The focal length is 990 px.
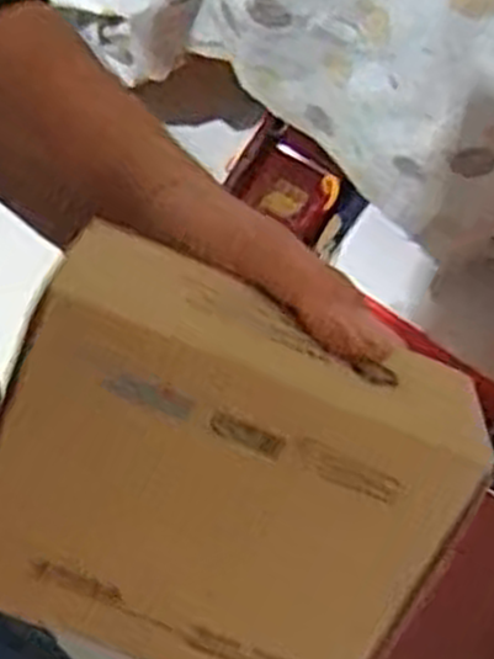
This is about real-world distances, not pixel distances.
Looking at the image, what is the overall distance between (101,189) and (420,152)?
2.377 ft

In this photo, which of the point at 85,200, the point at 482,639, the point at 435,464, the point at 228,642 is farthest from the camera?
the point at 482,639

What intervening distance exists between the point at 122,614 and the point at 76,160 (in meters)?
0.173

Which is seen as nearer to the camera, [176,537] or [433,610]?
[176,537]

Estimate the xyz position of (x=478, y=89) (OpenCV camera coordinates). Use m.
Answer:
(0.216, -0.225, 0.945)

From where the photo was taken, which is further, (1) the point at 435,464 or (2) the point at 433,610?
(2) the point at 433,610

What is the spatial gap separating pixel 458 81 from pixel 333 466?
0.732 m

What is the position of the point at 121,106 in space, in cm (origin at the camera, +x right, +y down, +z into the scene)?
(-4.9, -8.6, 38.1)

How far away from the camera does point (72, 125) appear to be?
383 millimetres

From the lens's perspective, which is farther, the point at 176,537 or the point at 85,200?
the point at 85,200

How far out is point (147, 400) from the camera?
300mm

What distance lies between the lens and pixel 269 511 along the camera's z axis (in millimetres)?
312

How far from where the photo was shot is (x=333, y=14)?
0.999 m

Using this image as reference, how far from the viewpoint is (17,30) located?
377 millimetres

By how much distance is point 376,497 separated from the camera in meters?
0.305

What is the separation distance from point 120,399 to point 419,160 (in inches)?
32.38

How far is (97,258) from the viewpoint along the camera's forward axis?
31.2cm

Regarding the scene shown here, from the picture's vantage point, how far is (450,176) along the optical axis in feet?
3.467

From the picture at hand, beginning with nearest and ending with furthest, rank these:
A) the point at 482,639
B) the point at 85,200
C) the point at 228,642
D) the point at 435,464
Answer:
the point at 435,464, the point at 228,642, the point at 85,200, the point at 482,639

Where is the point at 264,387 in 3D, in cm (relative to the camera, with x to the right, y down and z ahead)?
(0.5, 1.7, 29.3)

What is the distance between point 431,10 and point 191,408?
712 mm

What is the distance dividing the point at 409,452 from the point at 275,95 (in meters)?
0.896

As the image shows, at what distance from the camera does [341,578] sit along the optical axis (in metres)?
0.321
